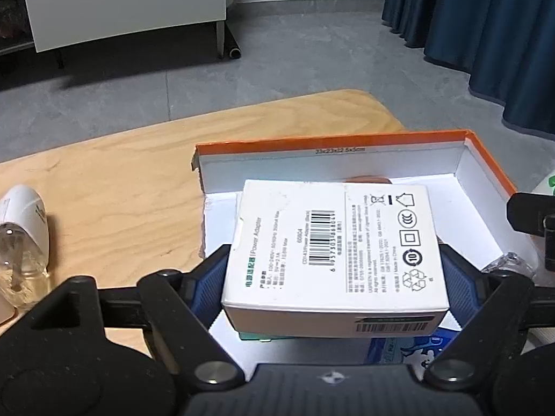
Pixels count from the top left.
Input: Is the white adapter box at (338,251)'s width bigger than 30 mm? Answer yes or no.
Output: yes
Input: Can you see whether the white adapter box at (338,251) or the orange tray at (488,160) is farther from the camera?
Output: the orange tray
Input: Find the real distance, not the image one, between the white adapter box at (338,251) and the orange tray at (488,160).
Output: ~216 mm
